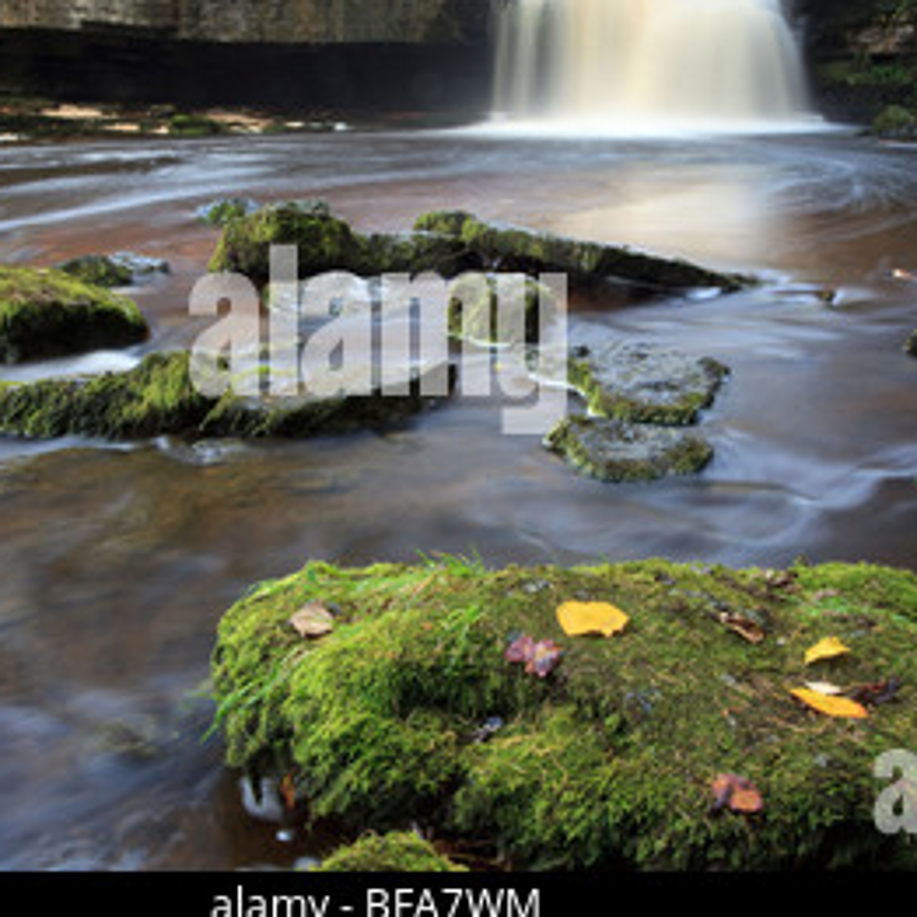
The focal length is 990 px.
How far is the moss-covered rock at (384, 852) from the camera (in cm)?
168.7
